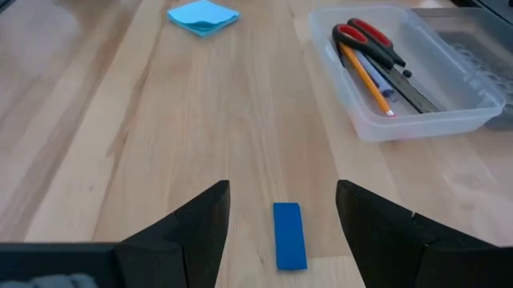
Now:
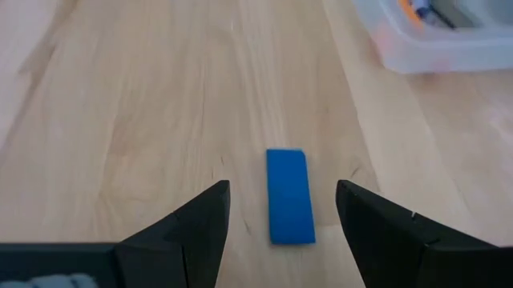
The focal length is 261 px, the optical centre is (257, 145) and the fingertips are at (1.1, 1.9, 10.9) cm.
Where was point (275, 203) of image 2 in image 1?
[280, 242]
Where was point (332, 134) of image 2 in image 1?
[320, 191]
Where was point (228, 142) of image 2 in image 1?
[246, 200]
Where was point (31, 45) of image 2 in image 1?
[112, 134]
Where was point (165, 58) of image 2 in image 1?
[200, 137]
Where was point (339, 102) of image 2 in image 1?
[325, 166]
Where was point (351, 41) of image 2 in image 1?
[334, 118]
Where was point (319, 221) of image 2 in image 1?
[310, 254]
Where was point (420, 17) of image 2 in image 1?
[386, 99]
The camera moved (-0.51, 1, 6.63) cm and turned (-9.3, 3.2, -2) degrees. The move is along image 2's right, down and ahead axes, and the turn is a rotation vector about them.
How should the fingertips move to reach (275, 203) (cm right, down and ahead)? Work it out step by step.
In image 1: (280, 242)
Lens distortion: small
Without the rotation = (280, 242) rotated by (9.3, -3.2, 2) degrees = (262, 196)
Disparity in x = 262 - 275 = -13 px
Pixels from centre = 262 - 257 = 5 px
Depth = (focal length * move right - pixels from centre * move ahead) / disparity = (261 * (-0.51) - 5 * 6.63) / (-13) = (-133.11 - 33.15) / (-13) = -166.26 / (-13) = 12.8 cm
Right of the camera = (x - centre x) * depth / focal length = (275 - 257) * 12.8 / 261 = 0.9 cm
Down from the camera = (y - centre y) * depth / focal length = (203 - 145) * 12.8 / 261 = 2.8 cm
Offset = (right, down, depth) - fingertips = (0.9, 2.8, 12.8) - (1.1, 1.9, 10.9) = (-0.2, 0.9, 1.9) cm
Is that point where the fingertips would close? maybe
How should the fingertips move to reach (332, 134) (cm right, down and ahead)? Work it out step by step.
In image 1: (320, 191)
Lens distortion: small
Without the rotation = (320, 191) rotated by (9.3, -3.2, 2) degrees = (303, 150)
Disparity in x = 303 - 332 = -29 px
Pixels from centre = 303 - 257 = 46 px
Depth = (focal length * move right - pixels from centre * move ahead) / disparity = (261 * (-0.51) - 46 * 6.63) / (-29) = (-133.11 - 304.98) / (-29) = -438.09 / (-29) = 15.1 cm
Right of the camera = (x - centre x) * depth / focal length = (332 - 257) * 15.1 / 261 = 4.3 cm
Down from the camera = (y - centre y) * depth / focal length = (134 - 145) * 15.1 / 261 = -0.6 cm
Offset = (right, down, depth) - fingertips = (4.3, -0.6, 15.1) - (1.1, 1.9, 10.9) = (3.2, -2.5, 4.2) cm
Is that point where the fingertips would close? no
